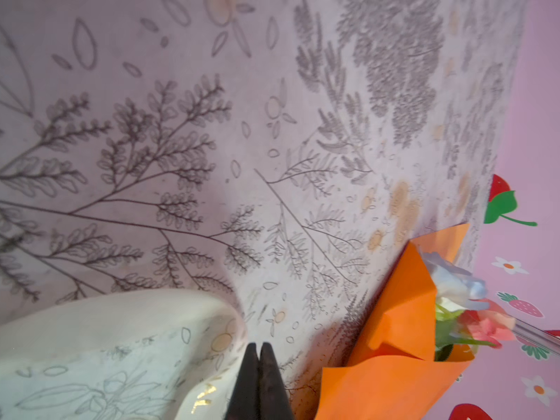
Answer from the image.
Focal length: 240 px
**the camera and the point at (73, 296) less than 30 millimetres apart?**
No

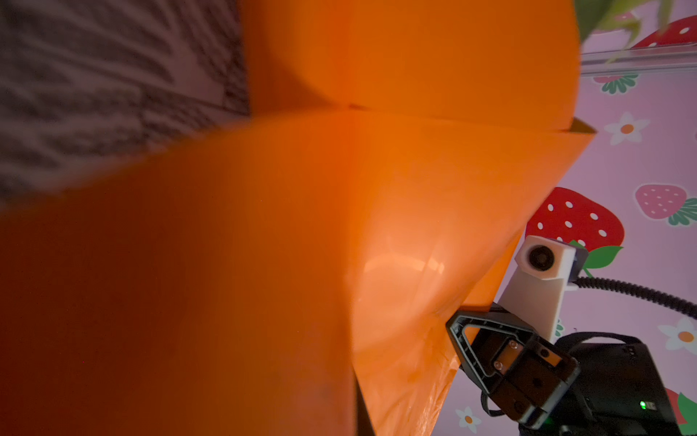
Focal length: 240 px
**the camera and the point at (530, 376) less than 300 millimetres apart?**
Yes

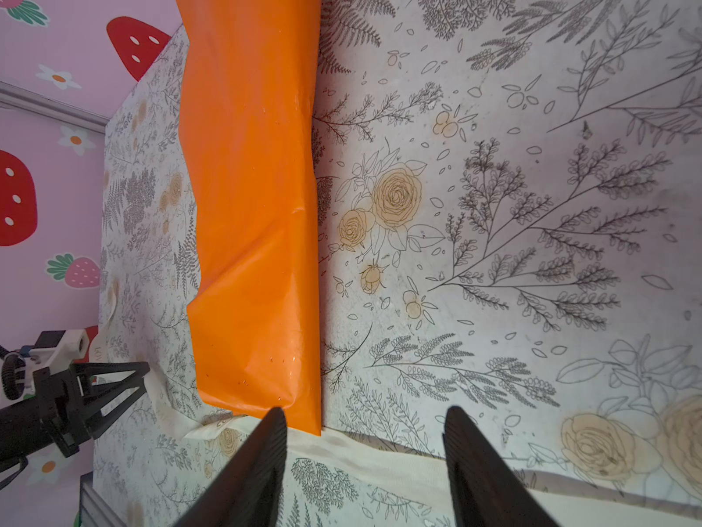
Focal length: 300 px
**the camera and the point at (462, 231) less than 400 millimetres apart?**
Yes

